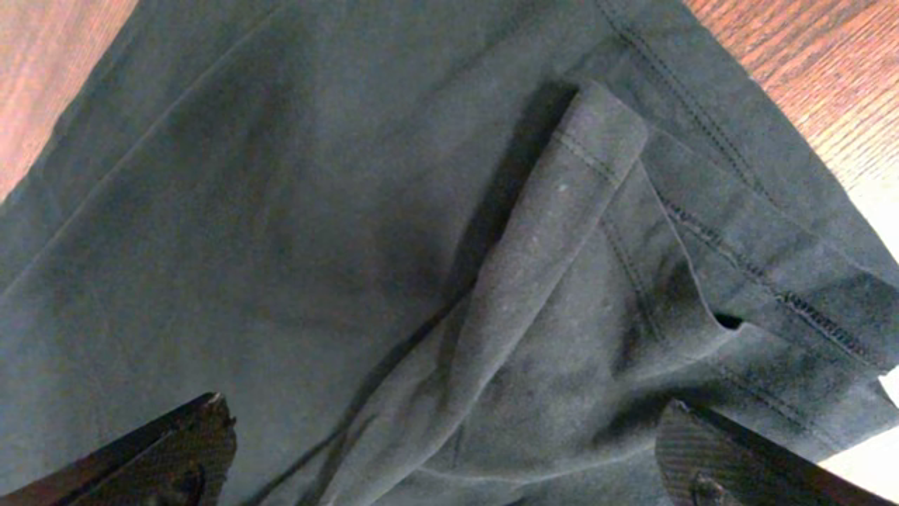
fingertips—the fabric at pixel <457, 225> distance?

12.7 cm

